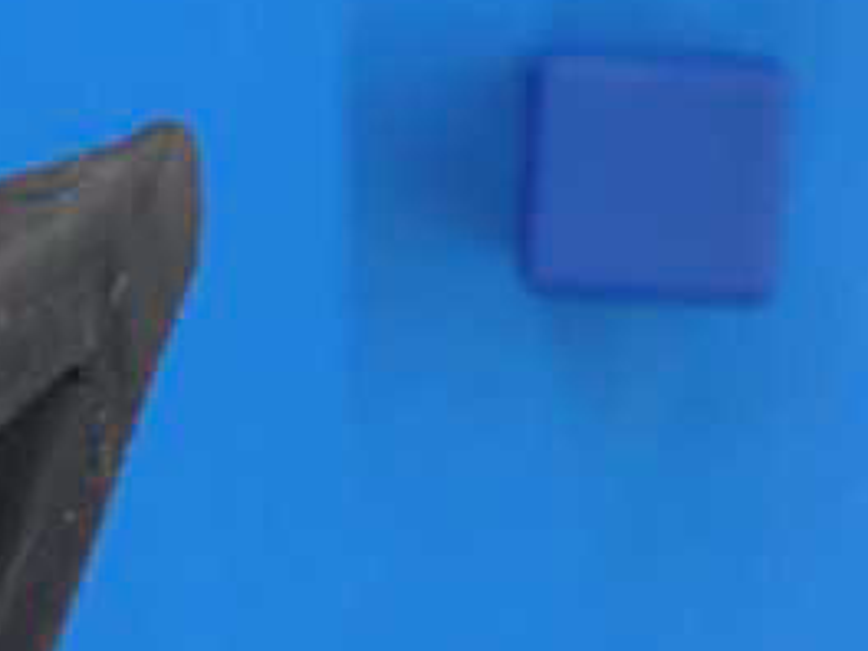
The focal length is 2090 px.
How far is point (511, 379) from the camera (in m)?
0.359
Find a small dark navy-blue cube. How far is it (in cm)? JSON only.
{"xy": [655, 172], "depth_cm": 31.9}
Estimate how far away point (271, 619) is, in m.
0.359
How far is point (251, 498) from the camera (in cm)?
35.8
